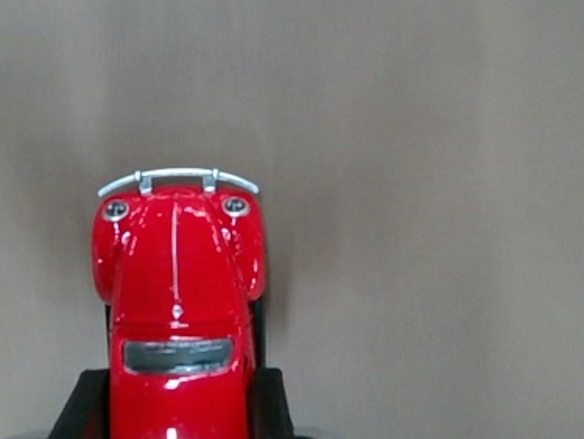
Input: farther from camera: the surface at (399, 326) than the toy? True or false? If something is missing from the image, reply NOT_FOUND.
Output: true
